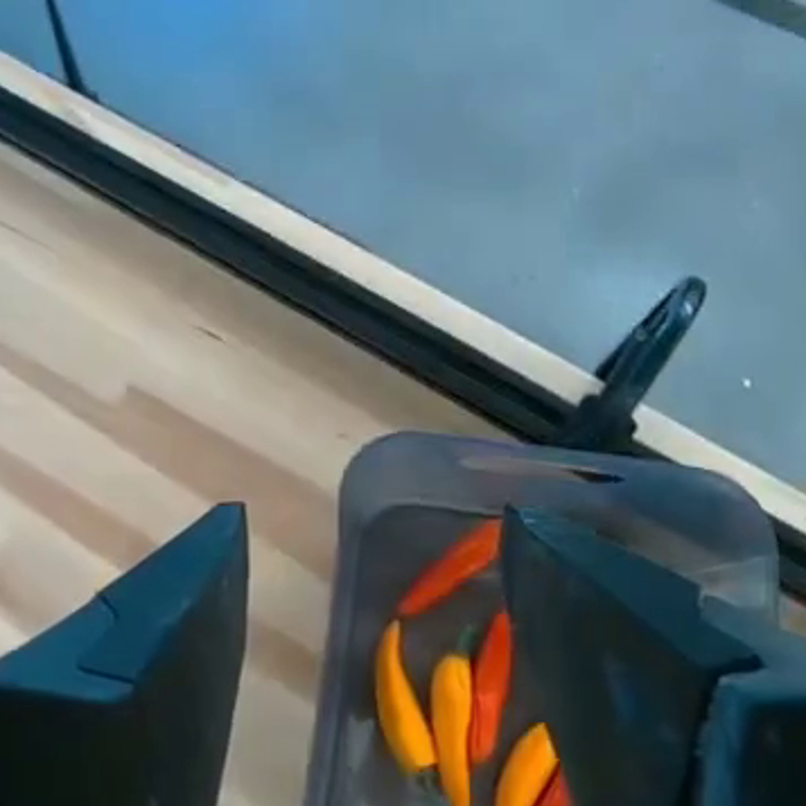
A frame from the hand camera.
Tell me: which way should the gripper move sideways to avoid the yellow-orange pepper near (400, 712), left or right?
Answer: Left.
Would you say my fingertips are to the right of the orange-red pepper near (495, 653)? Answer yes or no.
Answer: No.
